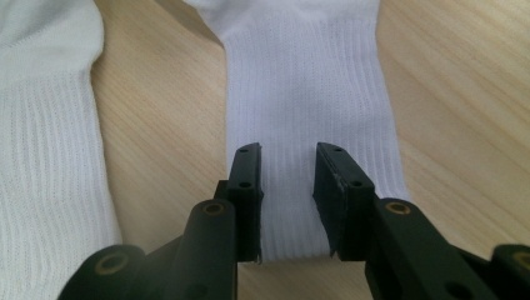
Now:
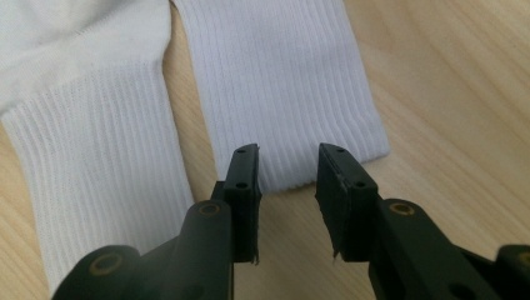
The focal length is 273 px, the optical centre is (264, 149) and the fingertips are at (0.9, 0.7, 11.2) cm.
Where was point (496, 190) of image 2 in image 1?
[478, 201]
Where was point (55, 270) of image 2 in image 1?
out of view
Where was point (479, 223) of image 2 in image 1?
[465, 237]
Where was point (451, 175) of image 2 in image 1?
[431, 188]
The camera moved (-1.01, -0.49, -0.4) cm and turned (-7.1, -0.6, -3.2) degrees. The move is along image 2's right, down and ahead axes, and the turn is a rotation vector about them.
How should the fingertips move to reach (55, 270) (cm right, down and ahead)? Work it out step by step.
Match in image 1: out of view, so can't triangulate
Depth ~ 12.3 cm
Right of the camera = (x - centre x) * depth / focal length = (55 - 264) * 12.3 / 273 = -9.4 cm
Down from the camera = (y - centre y) * depth / focal length = (270 - 149) * 12.3 / 273 = 5.5 cm
Offset = (right, down, depth) - fingertips = (-9.4, 5.5, 12.3) - (0.9, 0.7, 11.2) = (-10.3, 4.8, 1.1) cm
Is that point where the fingertips would close? no
